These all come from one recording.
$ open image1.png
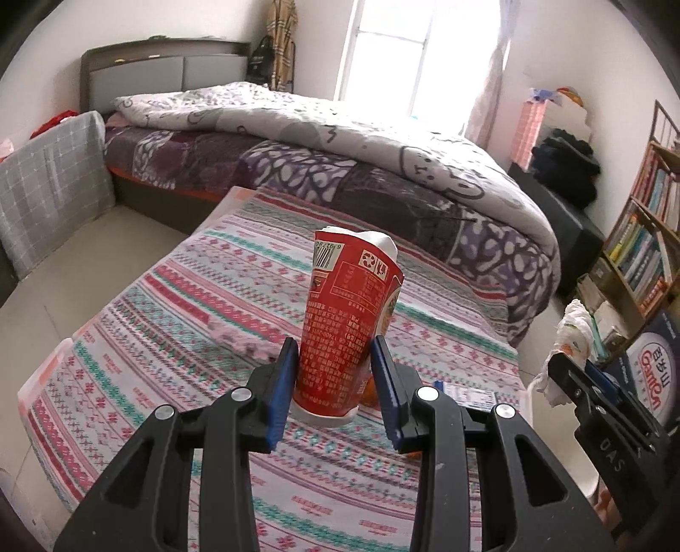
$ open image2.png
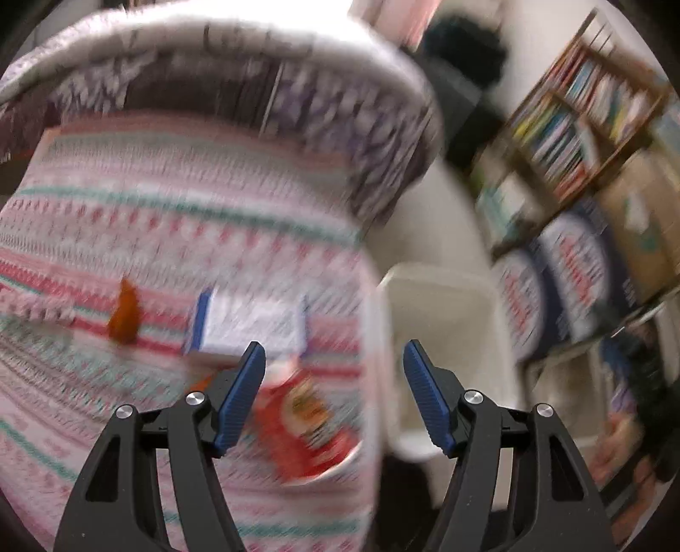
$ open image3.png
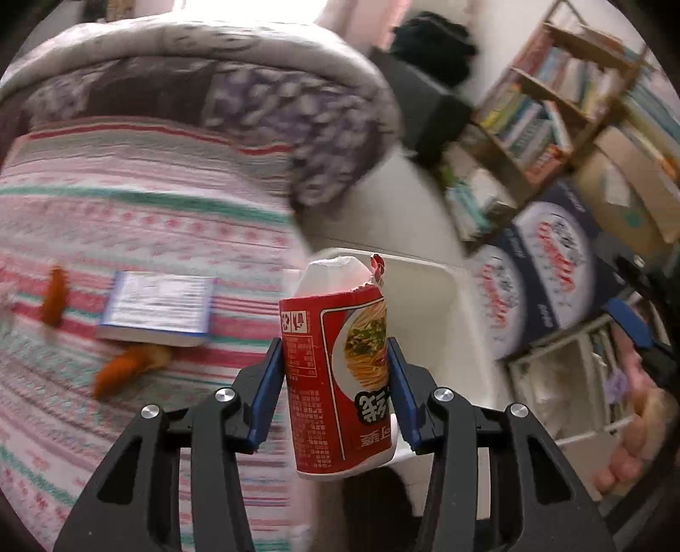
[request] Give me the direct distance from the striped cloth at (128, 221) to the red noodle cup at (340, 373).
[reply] Estimated: 26.0 cm.
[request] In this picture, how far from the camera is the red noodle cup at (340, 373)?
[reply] It's about 9.5 cm away.
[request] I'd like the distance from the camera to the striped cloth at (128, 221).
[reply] Somewhere near 20.3 cm.
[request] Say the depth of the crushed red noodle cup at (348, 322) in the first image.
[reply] Looks like 11.1 cm.
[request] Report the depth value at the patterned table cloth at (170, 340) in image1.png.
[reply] Approximately 27.4 cm.
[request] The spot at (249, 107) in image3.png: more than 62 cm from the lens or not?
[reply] no
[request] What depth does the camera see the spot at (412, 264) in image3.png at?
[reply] I'd say 32.2 cm.
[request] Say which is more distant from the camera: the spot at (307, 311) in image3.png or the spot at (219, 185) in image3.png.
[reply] The spot at (219, 185) in image3.png is more distant.
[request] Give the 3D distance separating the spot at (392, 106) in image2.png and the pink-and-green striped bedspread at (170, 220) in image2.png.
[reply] It comes to 38.7 cm.
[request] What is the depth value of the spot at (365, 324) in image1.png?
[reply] 11.5 cm.
